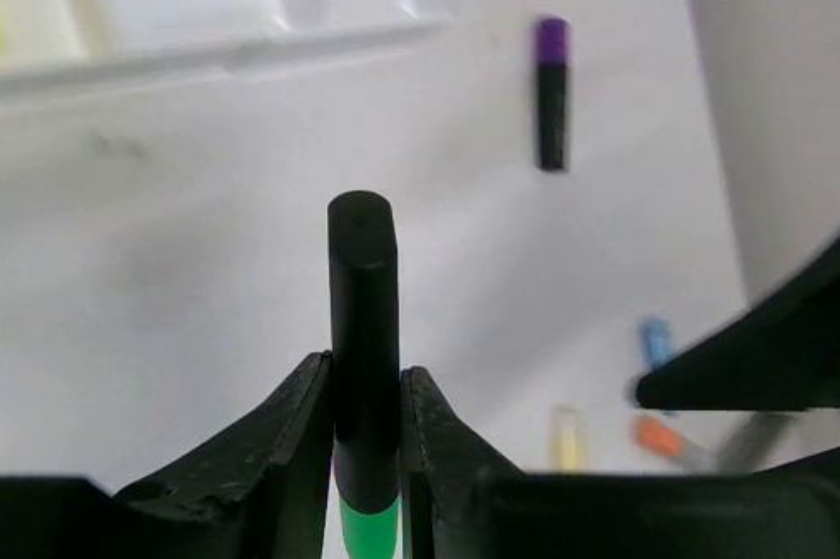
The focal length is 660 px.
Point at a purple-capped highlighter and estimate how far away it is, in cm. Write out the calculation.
Location: (553, 32)
Edge pixels: (551, 17), (554, 170)
Apparent size = √((554 − 551)² + (170 − 17)²) = 153 px
Physical size ≈ 10.5 cm
Distance from the camera = focal length × physical size ÷ apparent size = 660 × 10.5 ÷ 153 = 45.3 cm
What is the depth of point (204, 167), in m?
0.302
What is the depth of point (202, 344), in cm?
29.9
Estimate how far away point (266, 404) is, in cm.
11.1
